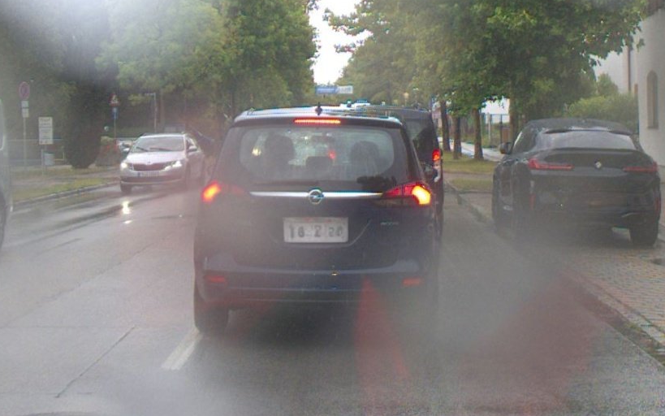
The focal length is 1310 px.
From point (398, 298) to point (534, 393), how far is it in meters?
1.50

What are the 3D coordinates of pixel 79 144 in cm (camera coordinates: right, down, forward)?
(-1043, -253, 5464)

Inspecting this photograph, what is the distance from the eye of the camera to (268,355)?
8.94 meters

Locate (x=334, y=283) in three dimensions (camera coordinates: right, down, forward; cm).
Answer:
(2, 48, 893)

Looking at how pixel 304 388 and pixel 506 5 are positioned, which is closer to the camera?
pixel 304 388

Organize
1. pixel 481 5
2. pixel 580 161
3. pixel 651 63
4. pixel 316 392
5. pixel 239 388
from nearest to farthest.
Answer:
pixel 316 392
pixel 239 388
pixel 580 161
pixel 481 5
pixel 651 63

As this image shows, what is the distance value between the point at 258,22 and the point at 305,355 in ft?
183

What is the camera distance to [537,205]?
55.8 ft

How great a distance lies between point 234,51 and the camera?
55874 millimetres

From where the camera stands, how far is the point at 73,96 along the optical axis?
54.3 m

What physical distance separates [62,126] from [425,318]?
4753 centimetres

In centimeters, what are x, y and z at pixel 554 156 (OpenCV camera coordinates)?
(290, -63, 1698)

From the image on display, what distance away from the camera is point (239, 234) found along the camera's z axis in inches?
353

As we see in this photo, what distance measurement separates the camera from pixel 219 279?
9027mm

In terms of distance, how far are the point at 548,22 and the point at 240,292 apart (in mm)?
20651

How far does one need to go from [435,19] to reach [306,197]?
2394 centimetres

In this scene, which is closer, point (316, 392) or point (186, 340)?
point (316, 392)

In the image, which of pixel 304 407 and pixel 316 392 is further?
pixel 304 407

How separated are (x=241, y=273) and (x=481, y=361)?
5.67 feet

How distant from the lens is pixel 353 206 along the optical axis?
897cm

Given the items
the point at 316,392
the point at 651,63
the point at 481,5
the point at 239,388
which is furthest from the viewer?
the point at 651,63

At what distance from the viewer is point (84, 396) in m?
7.65

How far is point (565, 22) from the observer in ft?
93.6
